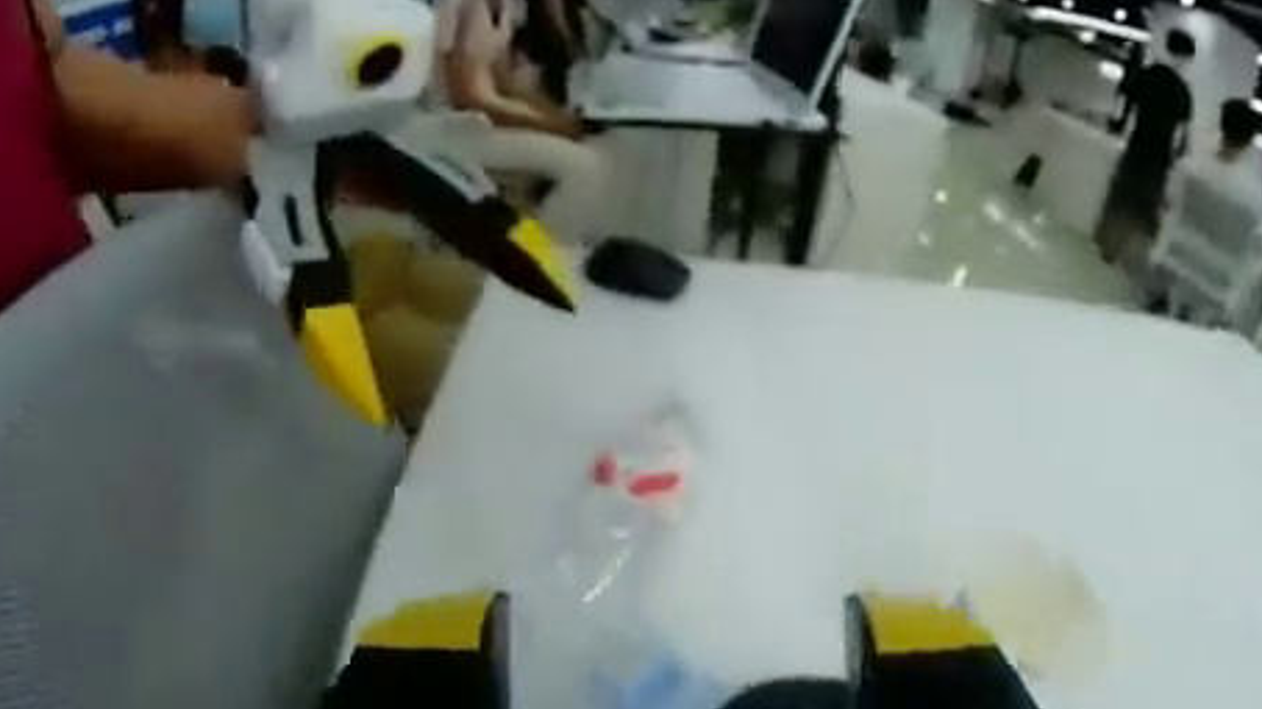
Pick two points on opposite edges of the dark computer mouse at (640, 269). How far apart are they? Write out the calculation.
Physical size ≈ 9.4 cm
Endpoints: (589, 255), (688, 284)
Size in the image = sqrt((688 - 589)^2 + (284 - 255)^2) = 103 px
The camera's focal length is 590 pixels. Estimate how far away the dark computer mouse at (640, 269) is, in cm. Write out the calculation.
Distance = focal length * physical size / size in the image = 590 * 9.4 / 103 = 53.8 cm
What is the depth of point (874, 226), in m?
1.983
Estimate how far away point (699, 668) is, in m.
0.241
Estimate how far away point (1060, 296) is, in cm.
256.8
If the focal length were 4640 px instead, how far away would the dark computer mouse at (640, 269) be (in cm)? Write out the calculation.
Distance = focal length * physical size / size in the image = 4640 * 9.4 / 103 = 423.5 cm
